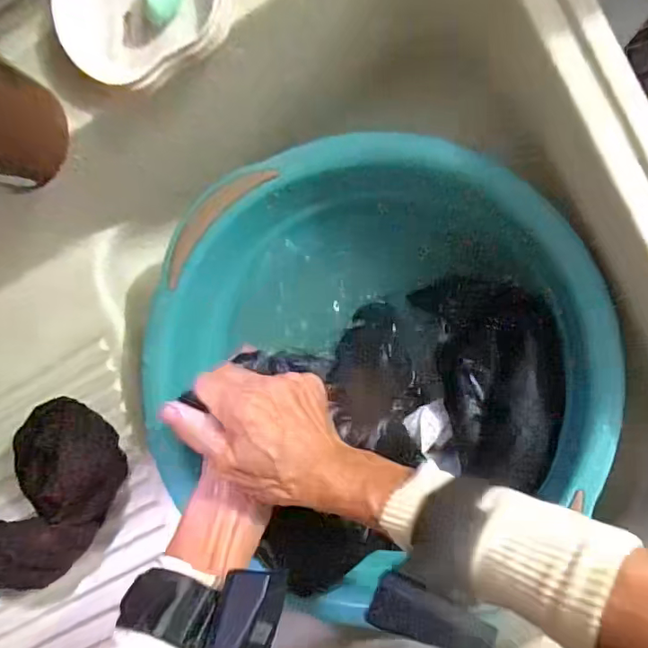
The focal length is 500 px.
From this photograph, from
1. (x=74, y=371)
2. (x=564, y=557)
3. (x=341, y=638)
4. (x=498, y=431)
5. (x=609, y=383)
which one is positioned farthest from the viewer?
(x=74, y=371)

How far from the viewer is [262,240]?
0.486 metres

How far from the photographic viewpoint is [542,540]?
0.218 metres

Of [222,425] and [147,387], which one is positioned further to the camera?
[147,387]

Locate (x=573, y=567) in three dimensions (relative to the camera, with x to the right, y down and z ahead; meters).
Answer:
(0.115, 0.112, 0.203)

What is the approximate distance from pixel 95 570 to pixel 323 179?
0.395m

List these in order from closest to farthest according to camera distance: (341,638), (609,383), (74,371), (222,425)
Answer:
(222,425) → (609,383) → (341,638) → (74,371)

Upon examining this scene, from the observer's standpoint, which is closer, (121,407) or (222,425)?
(222,425)

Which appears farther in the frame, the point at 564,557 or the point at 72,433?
the point at 72,433

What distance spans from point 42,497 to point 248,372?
268mm

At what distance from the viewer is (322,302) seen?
49.9 centimetres

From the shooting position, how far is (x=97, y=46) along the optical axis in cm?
41.4

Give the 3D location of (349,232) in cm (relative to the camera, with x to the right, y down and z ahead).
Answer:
(2.7, -7.8, 48.1)

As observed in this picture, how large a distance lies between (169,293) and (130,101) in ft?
0.460

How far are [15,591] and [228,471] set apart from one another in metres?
0.326

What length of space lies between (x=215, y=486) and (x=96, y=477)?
192 mm

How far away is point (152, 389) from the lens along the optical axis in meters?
0.466

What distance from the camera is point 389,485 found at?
0.955 ft

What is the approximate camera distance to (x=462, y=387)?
421mm

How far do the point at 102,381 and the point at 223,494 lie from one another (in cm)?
22.8

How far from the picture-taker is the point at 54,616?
446 millimetres

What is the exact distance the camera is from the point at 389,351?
465 mm

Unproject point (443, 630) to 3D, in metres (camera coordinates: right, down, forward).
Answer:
(0.065, 0.169, 0.247)
